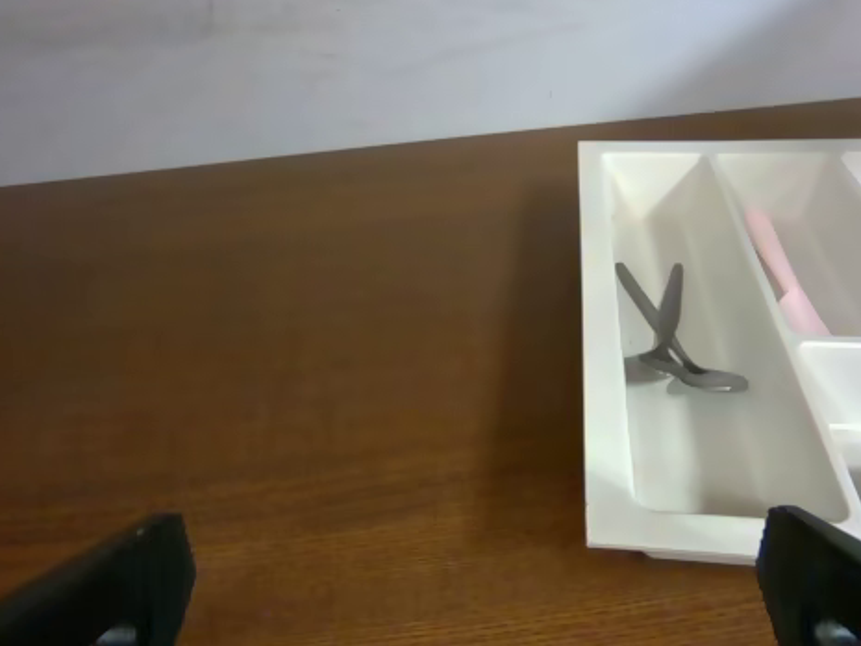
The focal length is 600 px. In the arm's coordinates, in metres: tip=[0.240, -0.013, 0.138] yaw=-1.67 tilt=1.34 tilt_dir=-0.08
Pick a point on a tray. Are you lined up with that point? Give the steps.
Tray: at (700, 448)
Where the gripper would land if it went straight down: below the image
Gap right in the image ~ 0.100 m
Gap up in the image ~ 0.140 m
Image right, in the arm's axes = (cos(yaw), sin(yaw)) = (cos(-1.67), sin(-1.67)) = (-0.099, -0.995)
Image up, in the arm's axes = (-sin(yaw), cos(yaw)) = (0.995, -0.099)
Move = gap right * image right + gap up * image up = 0.100 * (-0.099, -0.995) + 0.140 * (0.995, -0.099) = (0.129, -0.113) m
Target = tip + move = (0.240, -0.013) + (0.129, -0.113) = (0.369, -0.126) m
Length of the move = sqrt(0.129**2 + (-0.113)**2) = 0.171 m
Lined up (within 0.02 m)? 0.171 >= 0.02, so no
